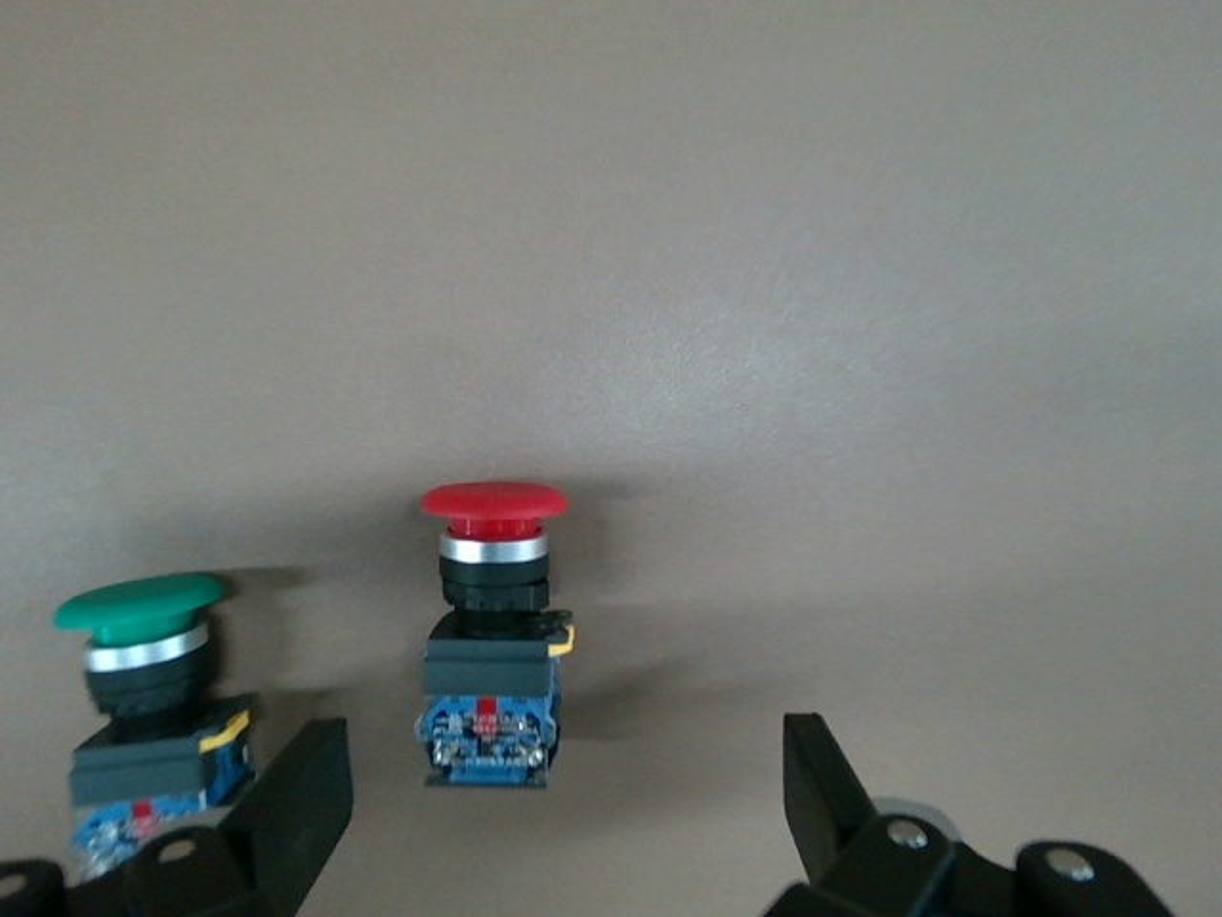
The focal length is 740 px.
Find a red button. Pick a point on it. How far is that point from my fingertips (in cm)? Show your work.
Where the fingertips would meet: at (566, 730), depth ≈ 16.4 cm
Red button: at (485, 511), depth ≈ 19.4 cm
Ahead = object depth − fingertip depth = 19.4 − 16.4 = 3.0 cm
Right of the fingertips ≈ -2.3 cm
Down from the fingertips ≈ -4.7 cm
Straight-line distance = √(ahead² + right² + down²) = √(3.0² + (-2.3)² + (-4.7)²) = 6.0 cm
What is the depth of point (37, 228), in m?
0.218
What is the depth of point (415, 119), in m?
0.218
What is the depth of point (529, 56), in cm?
21.8
